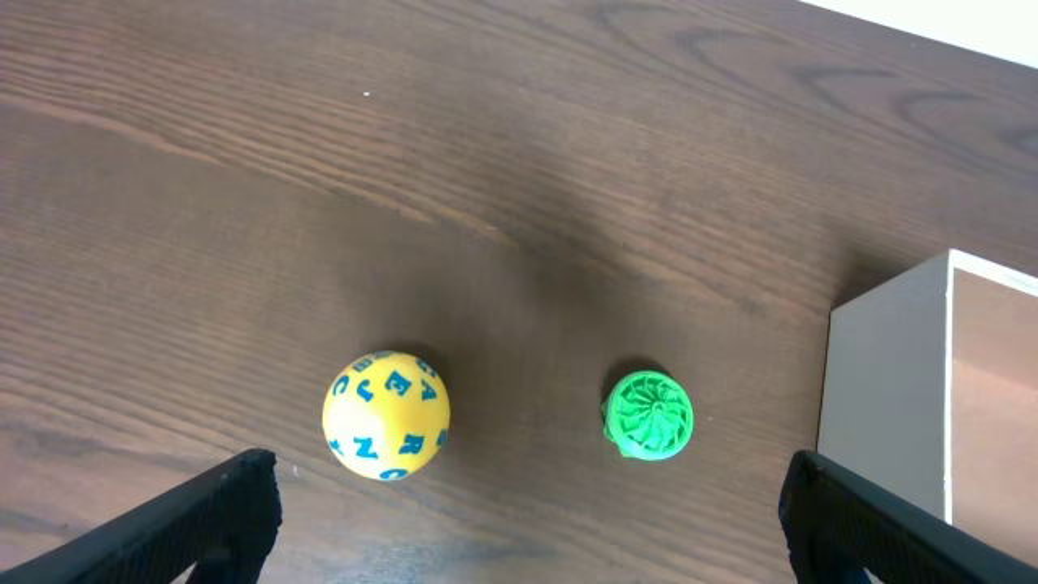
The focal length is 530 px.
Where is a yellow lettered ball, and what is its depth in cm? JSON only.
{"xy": [386, 406], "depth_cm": 25.4}
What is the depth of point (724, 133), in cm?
43.2
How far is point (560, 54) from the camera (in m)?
0.444
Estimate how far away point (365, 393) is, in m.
0.255
